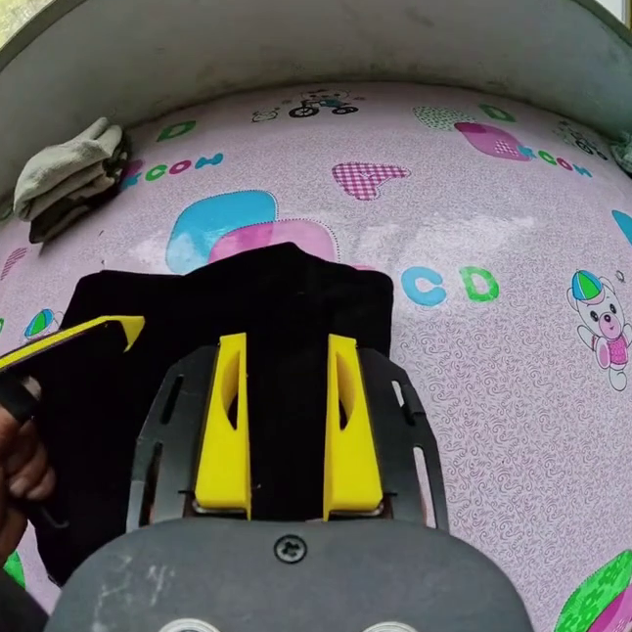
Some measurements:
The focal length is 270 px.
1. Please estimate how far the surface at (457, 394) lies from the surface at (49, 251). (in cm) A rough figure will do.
A string stretched from the surface at (457, 394) to the surface at (49, 251) would measure 63 cm.
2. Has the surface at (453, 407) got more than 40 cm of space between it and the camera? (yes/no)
no
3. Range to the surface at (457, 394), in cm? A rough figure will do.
The surface at (457, 394) appears at a camera distance of 20 cm.
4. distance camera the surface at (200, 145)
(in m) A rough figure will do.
The surface at (200, 145) is at a depth of 0.42 m.
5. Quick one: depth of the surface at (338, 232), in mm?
The camera is separated from the surface at (338, 232) by 284 mm.
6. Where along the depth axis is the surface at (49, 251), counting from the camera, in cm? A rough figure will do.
Relative to the camera, the surface at (49, 251) sits at a depth of 34 cm.
